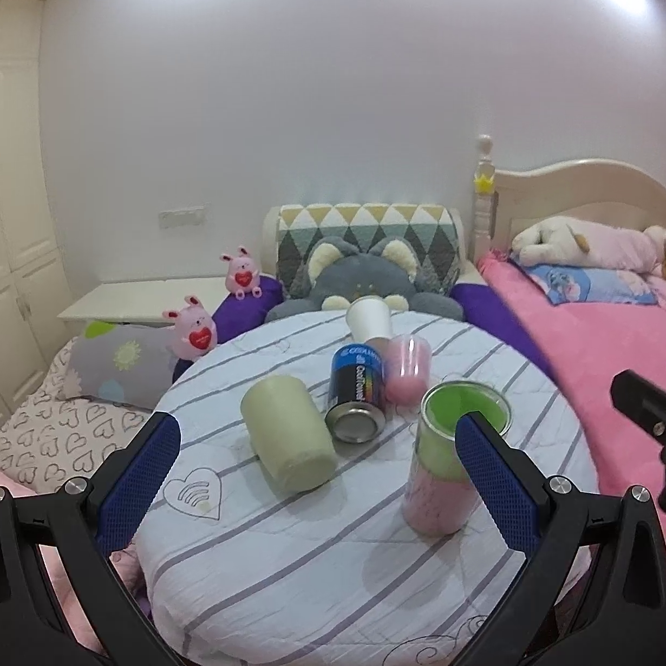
Q: Assuming the axes x right, y down, z forward, what is the location of the pale green cylinder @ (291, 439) in cm relative to the camera?
A: (-2.1, 10.8, 28.3)
